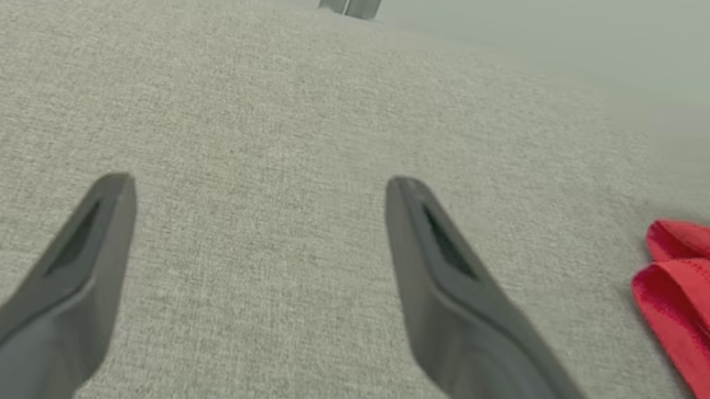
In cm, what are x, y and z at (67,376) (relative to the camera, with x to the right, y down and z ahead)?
(-3.5, 2.2, 7.2)

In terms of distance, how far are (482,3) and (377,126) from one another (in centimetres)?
54.0

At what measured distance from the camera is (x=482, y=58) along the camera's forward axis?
455 mm

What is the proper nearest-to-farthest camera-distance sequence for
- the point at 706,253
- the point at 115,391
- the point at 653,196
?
1. the point at 115,391
2. the point at 706,253
3. the point at 653,196

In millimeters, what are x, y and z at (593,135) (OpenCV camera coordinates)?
(139, -39, 395)

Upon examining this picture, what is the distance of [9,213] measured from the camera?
205 millimetres

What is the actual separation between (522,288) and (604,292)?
1.54 inches

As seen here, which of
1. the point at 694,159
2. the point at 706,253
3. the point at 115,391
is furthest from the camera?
the point at 694,159

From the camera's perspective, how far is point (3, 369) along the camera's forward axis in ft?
0.209

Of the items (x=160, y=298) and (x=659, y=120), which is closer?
(x=160, y=298)

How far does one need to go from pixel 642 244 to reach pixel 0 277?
0.914 feet

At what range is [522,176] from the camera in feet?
1.076

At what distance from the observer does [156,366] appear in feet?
0.612

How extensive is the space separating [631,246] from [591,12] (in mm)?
596

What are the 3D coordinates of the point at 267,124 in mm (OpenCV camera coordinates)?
(-41, -36, 292)

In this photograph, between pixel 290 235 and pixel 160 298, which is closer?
pixel 160 298

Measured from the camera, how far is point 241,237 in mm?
234

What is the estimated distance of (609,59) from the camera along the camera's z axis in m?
0.869

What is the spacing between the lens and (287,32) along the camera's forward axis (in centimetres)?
38.4

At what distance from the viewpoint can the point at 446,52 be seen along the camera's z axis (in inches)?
17.44

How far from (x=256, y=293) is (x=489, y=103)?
0.222m

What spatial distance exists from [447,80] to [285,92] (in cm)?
12.2

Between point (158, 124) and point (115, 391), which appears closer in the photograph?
point (115, 391)
